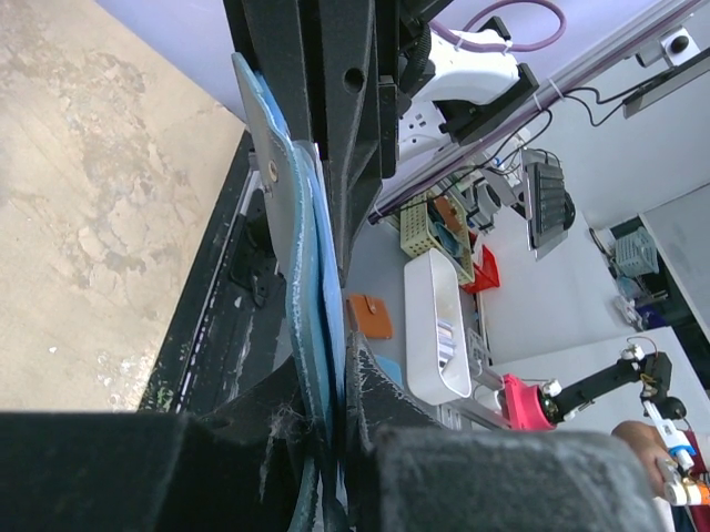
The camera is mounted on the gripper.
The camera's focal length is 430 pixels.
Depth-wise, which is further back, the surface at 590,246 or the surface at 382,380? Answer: surface at 590,246
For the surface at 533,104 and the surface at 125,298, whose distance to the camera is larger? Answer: surface at 533,104
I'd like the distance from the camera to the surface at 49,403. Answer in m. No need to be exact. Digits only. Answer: 0.39
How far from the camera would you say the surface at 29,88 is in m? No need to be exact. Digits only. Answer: 0.52
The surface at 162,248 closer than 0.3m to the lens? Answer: no
